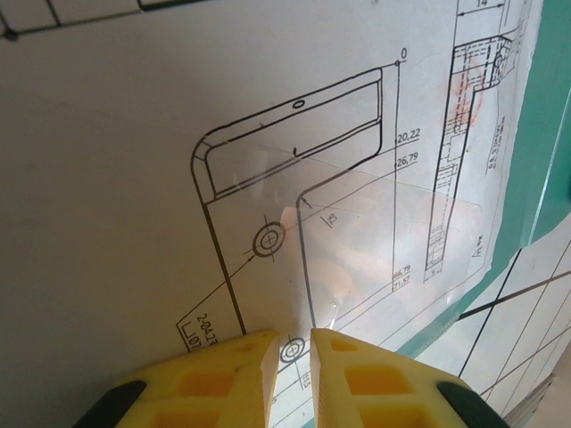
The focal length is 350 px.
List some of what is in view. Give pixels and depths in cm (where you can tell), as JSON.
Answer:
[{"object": "clear film", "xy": [393, 242]}, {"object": "line drawing", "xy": [268, 178], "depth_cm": 6.5}]

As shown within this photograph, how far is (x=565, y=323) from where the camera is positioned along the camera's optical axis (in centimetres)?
39.0

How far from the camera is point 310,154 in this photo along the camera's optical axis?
2.68 inches

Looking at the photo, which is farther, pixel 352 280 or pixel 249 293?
pixel 352 280

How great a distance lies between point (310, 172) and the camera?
70mm

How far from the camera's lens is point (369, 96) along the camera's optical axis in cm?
7.1

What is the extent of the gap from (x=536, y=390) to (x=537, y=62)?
1.808ft

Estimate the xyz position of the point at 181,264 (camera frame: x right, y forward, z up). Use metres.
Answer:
(-0.018, 0.062, -0.008)

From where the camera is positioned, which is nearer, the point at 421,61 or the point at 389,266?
the point at 421,61

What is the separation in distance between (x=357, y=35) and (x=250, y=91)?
0.076 feet

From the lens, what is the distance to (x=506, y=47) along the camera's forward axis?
0.094m

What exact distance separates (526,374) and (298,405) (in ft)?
1.298

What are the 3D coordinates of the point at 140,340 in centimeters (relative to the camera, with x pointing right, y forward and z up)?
(-2.6, 6.3, -2.2)

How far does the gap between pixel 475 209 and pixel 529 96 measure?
4.0 centimetres

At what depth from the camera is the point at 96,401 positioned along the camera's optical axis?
0.210 feet

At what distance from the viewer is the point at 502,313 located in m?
0.218

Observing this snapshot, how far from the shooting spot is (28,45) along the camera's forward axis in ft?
0.130

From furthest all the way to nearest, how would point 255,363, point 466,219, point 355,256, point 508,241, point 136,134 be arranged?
point 508,241 → point 466,219 → point 355,256 → point 255,363 → point 136,134
